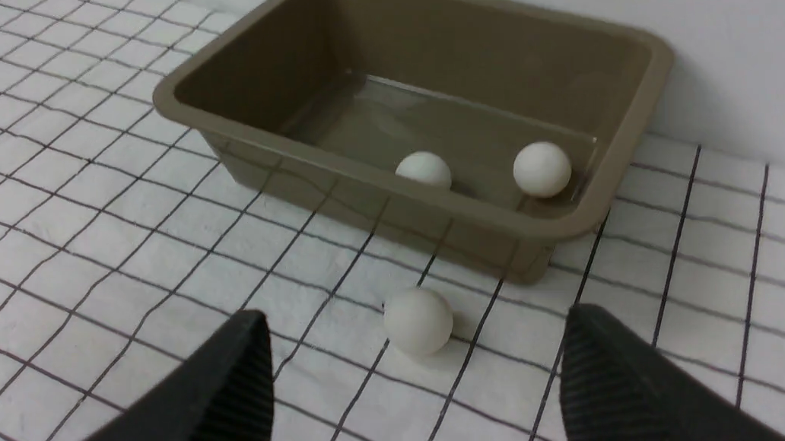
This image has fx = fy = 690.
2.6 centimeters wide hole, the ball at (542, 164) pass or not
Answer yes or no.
no
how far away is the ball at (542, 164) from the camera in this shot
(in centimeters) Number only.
47.1
